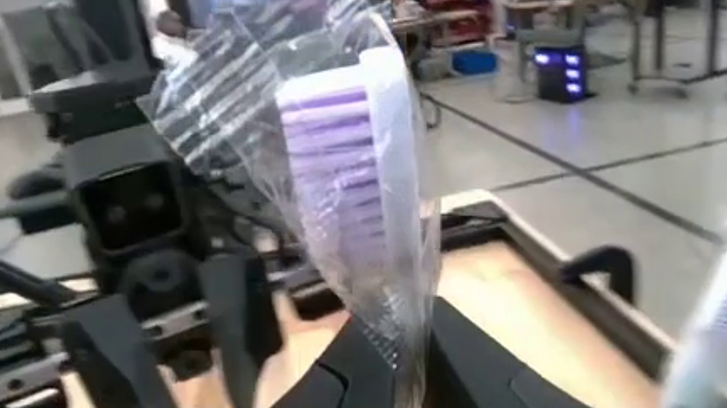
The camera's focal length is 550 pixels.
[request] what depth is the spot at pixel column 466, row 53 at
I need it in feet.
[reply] approximately 19.5 feet
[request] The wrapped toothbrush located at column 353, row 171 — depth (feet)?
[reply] approximately 0.3 feet
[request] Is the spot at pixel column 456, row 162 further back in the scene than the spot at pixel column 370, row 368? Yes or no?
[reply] yes
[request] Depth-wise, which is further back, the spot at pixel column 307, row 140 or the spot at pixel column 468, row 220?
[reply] the spot at pixel column 468, row 220
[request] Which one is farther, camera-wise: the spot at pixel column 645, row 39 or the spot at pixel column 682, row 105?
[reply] the spot at pixel column 645, row 39
